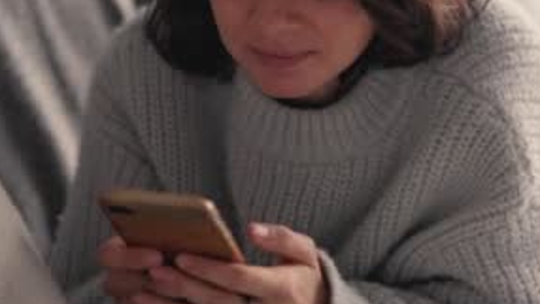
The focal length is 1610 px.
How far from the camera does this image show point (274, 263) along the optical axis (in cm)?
142

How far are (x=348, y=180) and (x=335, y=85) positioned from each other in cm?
8

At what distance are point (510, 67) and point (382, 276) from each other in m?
0.21

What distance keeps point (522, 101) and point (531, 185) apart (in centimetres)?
8

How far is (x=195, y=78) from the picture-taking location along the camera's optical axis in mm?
1479

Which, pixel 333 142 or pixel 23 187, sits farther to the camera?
pixel 23 187

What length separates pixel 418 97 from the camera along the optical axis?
1377 millimetres

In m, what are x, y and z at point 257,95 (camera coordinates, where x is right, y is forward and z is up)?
(-0.01, 1.41, 0.05)

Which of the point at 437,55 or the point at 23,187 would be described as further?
the point at 23,187

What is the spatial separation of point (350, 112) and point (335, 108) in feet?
0.04

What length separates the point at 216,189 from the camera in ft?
4.91

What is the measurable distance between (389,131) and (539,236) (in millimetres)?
160

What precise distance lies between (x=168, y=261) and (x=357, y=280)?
25 centimetres

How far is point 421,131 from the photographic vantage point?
137 centimetres

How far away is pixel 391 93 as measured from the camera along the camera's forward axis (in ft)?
4.52

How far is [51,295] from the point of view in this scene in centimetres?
110

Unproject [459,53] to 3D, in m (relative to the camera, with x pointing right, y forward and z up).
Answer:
(0.16, 1.37, 0.08)

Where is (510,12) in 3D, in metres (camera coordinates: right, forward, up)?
(0.21, 1.42, 0.12)

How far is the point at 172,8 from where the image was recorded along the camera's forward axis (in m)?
1.43

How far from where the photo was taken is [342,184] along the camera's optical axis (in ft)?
4.55

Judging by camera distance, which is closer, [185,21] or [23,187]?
[185,21]
